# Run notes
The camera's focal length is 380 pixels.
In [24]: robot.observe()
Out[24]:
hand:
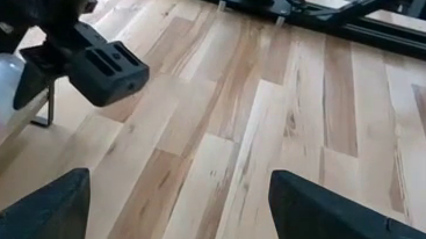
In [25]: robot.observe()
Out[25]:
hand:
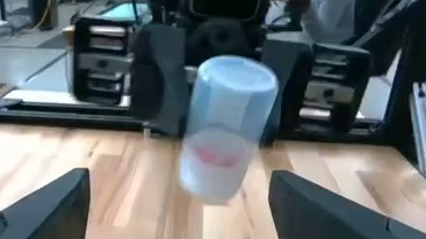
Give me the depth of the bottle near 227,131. 6.5 in.
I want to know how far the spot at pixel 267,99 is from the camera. 6.4 in.
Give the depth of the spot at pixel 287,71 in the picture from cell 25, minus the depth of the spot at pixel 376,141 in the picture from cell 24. -11.6 in.
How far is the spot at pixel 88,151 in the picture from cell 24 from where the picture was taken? 15.3 in.
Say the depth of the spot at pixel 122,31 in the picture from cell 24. 23.0 in.
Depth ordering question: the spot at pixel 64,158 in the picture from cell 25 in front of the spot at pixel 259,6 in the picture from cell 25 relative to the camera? No.
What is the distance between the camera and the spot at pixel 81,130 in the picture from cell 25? 26.2 in.
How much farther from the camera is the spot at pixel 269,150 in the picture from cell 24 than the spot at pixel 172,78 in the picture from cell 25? 9.8 in.
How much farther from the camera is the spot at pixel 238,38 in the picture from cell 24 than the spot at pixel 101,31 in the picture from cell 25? 15.9 in.
